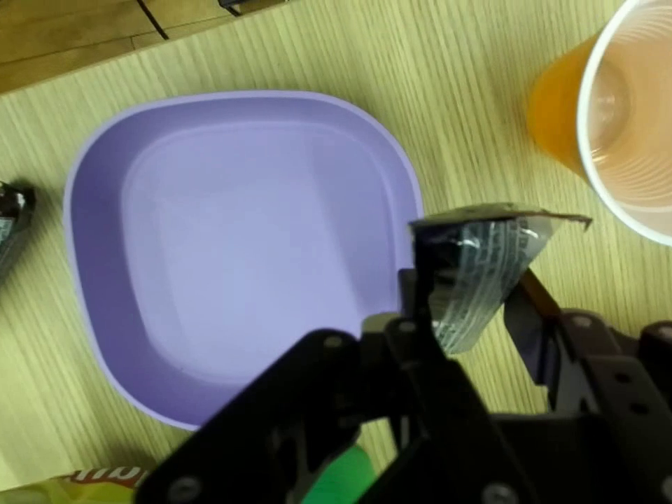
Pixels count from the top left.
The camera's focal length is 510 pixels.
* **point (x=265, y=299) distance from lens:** 0.303 m
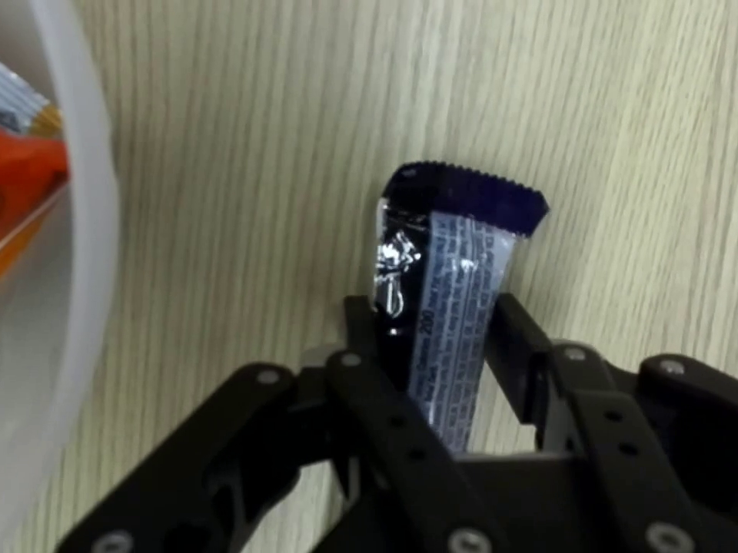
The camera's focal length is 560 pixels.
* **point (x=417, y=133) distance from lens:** 0.170 m
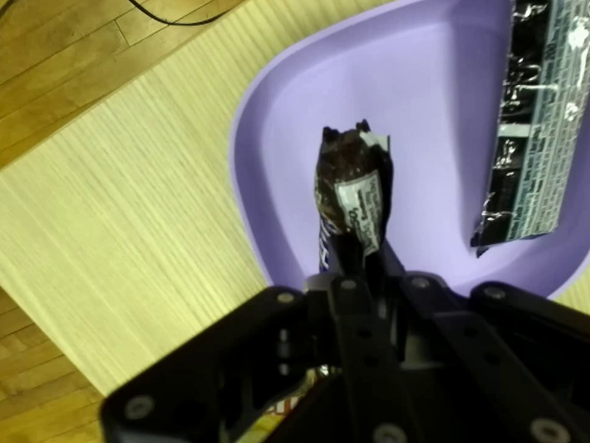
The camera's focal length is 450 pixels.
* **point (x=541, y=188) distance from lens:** 0.230 m
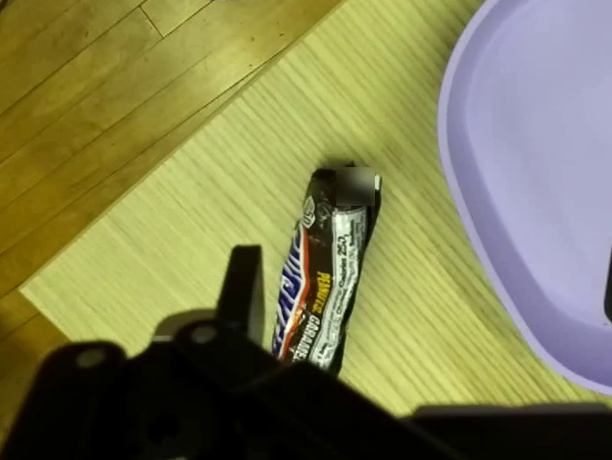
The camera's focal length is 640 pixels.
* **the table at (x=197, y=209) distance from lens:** 0.272 m
